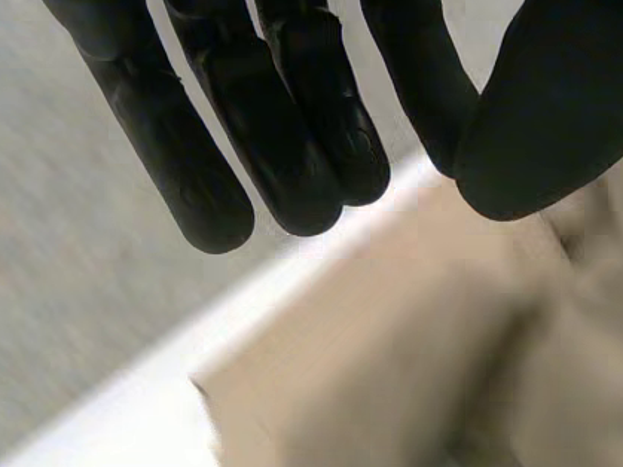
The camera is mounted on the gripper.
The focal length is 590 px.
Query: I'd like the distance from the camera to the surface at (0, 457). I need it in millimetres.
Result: 626 mm
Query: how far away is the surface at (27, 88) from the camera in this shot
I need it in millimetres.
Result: 589 mm
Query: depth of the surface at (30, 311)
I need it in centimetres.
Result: 61.6 cm
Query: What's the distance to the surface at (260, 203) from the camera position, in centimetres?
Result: 66.5 cm
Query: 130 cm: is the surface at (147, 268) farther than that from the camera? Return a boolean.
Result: False
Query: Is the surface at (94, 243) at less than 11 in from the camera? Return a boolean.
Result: False
